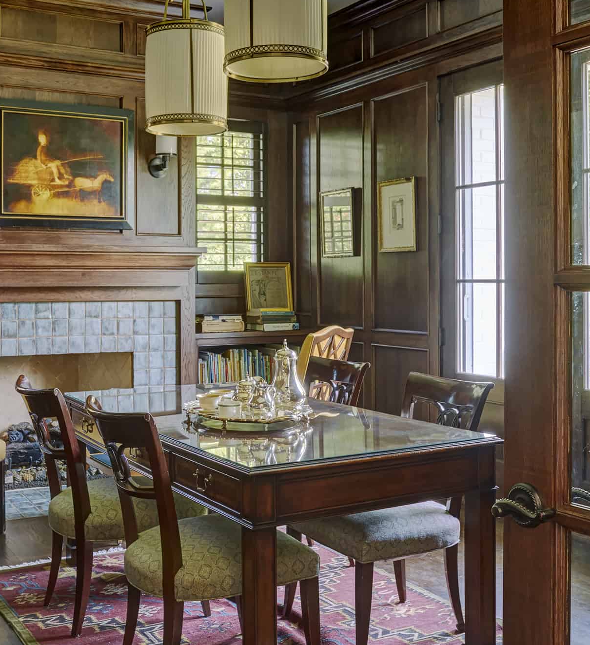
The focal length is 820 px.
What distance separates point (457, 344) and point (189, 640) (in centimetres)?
258

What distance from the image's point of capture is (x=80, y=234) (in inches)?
212

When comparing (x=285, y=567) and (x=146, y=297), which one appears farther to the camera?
(x=146, y=297)

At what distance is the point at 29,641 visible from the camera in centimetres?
285

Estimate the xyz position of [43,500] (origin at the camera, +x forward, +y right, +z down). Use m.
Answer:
(4.92, -1.52, 1.08)

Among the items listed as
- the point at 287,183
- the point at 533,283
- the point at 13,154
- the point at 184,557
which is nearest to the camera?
the point at 533,283

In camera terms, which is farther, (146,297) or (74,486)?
(146,297)

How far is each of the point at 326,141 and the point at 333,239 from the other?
733 millimetres

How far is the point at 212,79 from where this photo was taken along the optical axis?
327cm

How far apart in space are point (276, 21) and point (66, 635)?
2.22 meters

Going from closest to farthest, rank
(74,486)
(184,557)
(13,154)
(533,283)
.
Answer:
(533,283) < (184,557) < (74,486) < (13,154)

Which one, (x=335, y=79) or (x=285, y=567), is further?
(x=335, y=79)

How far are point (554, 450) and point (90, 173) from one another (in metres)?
4.80

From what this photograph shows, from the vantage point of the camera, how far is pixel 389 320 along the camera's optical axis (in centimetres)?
535

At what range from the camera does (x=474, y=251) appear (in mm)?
4719

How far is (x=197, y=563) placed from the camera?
230cm

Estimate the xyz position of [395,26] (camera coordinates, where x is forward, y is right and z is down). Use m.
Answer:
(5.26, 0.64, -1.88)

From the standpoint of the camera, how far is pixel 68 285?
530 cm

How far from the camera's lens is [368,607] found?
2572 millimetres

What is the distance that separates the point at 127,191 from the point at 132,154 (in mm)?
253

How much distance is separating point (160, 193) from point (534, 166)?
4.81 m

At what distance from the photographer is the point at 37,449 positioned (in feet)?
17.7

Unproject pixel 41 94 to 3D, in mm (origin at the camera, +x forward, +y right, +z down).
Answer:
(5291, -1626, -1460)
